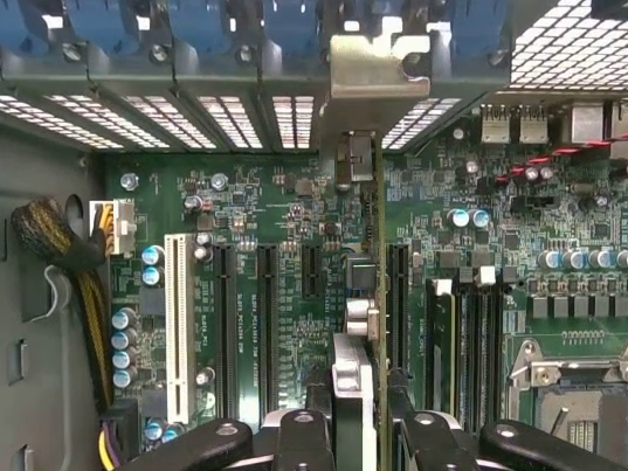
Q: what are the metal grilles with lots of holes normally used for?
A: they let air flow through the case to keep the parts cool.
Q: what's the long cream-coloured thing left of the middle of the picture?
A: an expansion slot
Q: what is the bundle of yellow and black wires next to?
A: it's next to the grey metal wall of the case, on the left.
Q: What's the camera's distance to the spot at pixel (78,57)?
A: 11.2 centimeters.
